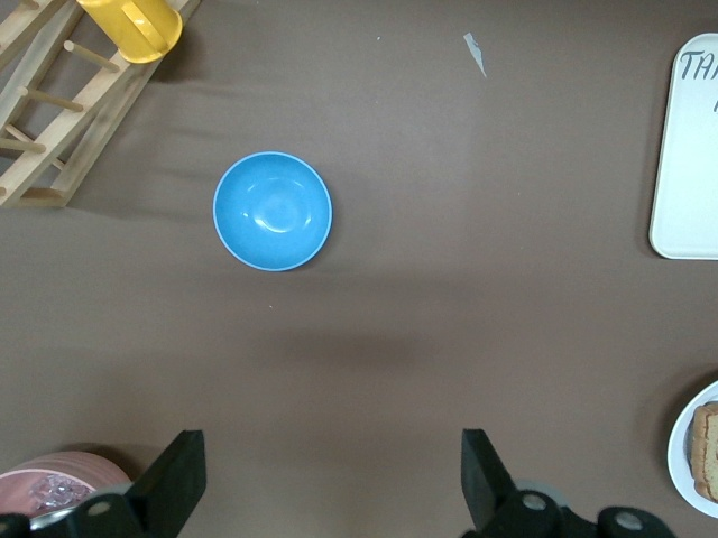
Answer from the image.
> camera to point x=223, y=346 distance pls
I need it in centimeters. Leave out the unit.
57
> How far back from the lens is the blue bowl at x=272, y=212 (centimeters)? Leave out the unit.
53
> Please estimate how far the blue bowl at x=272, y=212 lies from point x=223, y=346. I need it in centimeters. Leave out the unit.
19
> distance from camera to point x=650, y=110 (centimeters)? Leave out the unit.
52
> What depth would a depth sensor at the camera report for point x=402, y=230 (centimeters)? Leave out the unit.
55
> How far would I have to move to get from point x=309, y=201 to point x=573, y=343 in a straight line (centimeters)? Leave out the unit.
39
